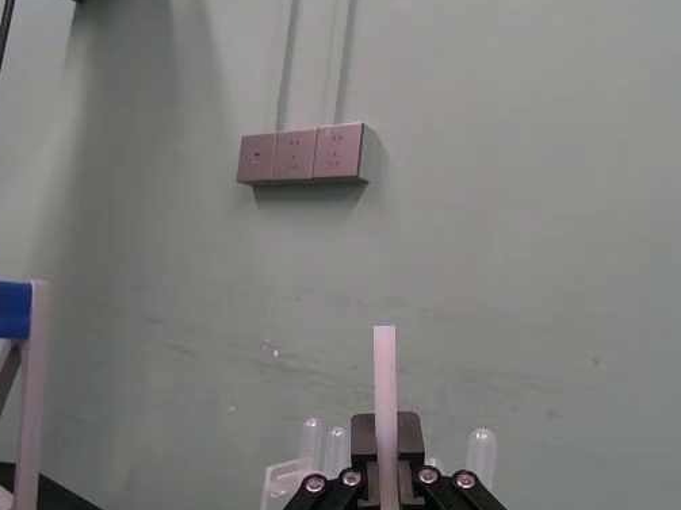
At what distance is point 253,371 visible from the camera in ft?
3.003

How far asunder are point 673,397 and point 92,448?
1.091 m

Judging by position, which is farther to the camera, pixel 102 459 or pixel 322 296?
pixel 102 459

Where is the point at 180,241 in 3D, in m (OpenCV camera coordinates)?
(-0.320, -0.028, 1.074)

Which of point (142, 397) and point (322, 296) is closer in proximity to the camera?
point (322, 296)

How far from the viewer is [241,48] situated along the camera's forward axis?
3.443ft

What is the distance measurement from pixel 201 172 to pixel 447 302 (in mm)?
589

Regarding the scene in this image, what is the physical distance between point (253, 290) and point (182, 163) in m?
0.349

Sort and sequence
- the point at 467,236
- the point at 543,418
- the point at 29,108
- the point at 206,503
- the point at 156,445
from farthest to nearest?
the point at 29,108
the point at 156,445
the point at 206,503
the point at 467,236
the point at 543,418

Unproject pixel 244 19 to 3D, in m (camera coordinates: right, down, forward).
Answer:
(-0.192, -0.472, 1.055)

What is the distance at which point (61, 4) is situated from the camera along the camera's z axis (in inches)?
60.33

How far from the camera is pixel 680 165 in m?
0.587

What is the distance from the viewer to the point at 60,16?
5.010 ft

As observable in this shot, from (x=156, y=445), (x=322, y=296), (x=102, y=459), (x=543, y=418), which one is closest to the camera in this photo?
(x=543, y=418)

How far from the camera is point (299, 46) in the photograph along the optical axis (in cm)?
95.6

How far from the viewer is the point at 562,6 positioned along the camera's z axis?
0.687m

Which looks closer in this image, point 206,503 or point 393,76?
point 393,76

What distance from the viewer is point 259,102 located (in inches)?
39.27

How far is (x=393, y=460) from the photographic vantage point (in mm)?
154

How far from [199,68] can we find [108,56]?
382 millimetres

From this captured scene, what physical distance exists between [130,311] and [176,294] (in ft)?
0.490

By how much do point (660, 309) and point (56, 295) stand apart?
1.286m

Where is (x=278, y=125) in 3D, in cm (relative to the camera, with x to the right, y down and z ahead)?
(-11.2, -23.5, 96.0)
